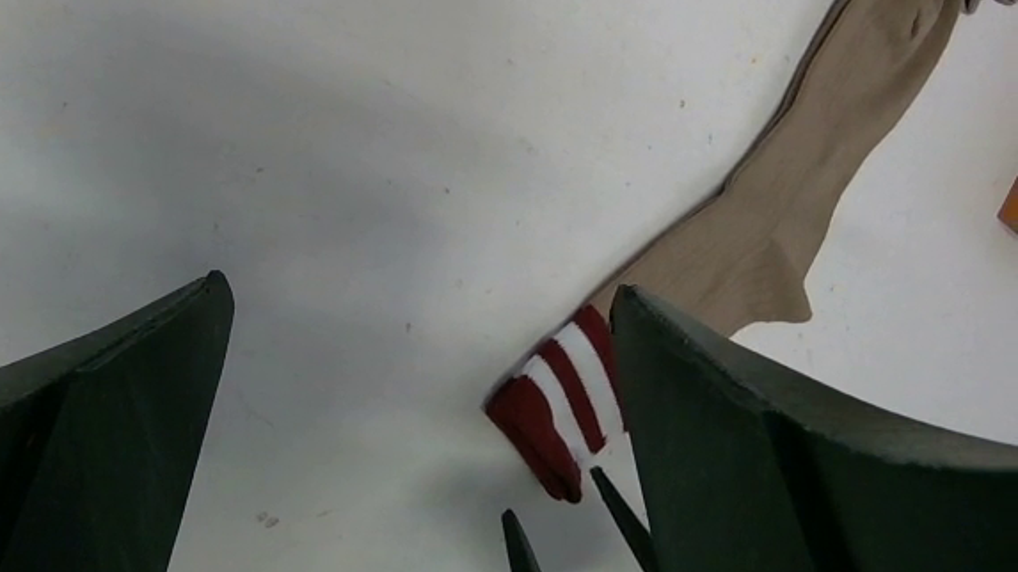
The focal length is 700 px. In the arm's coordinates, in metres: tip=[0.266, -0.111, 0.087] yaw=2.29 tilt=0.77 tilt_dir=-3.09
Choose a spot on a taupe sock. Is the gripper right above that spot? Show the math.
Taupe sock: pixel (731, 263)
Where the gripper would land: (296, 204)
Offset right in the image ~ 0.206 m
Offset up in the image ~ -0.057 m
Image right, in the arm's axes = (cos(yaw), sin(yaw)) = (cos(2.29), sin(2.29)) = (-0.659, 0.752)
Image up, in the arm's axes = (-sin(yaw), cos(yaw)) = (-0.752, -0.659)
Move = offset right * image right + offset up * image up = 0.206 * (-0.659, 0.752) + (-0.057) * (-0.752, -0.659) = (-0.093, 0.192) m
Target = tip + move = (0.266, -0.111) + (-0.093, 0.192) = (0.173, 0.081) m
Length of the move = sqrt((-0.093)**2 + 0.192**2) = 0.213 m
Lined up (within 0.02 m)? 0.213 >= 0.02, so no
